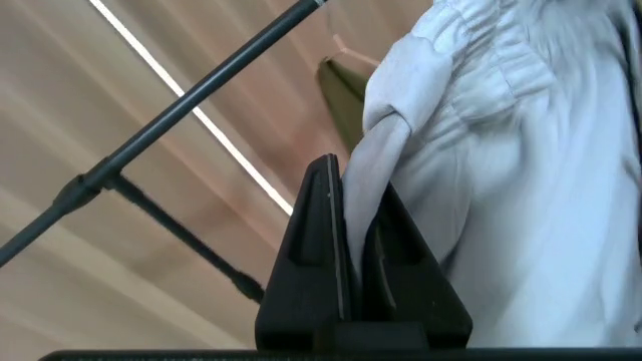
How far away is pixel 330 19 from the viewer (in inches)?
23.81

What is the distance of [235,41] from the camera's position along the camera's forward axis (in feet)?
1.857

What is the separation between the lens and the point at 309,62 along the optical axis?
63.3 cm

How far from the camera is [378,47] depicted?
662mm

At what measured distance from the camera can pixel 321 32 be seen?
2.002 ft

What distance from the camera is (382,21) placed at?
638 millimetres
